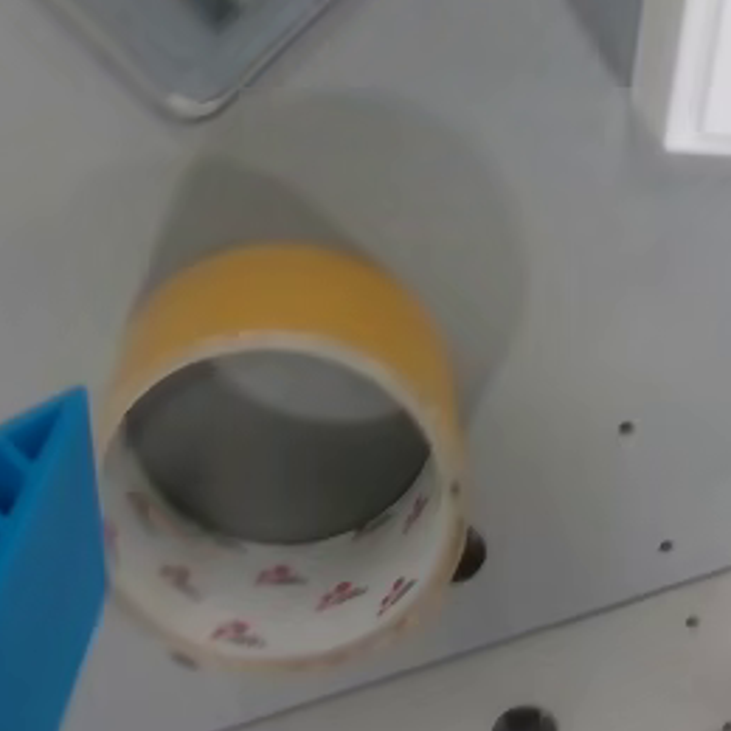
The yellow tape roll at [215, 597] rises 5.1 centimetres from the work surface.
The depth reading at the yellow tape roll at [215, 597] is 40.4 centimetres.
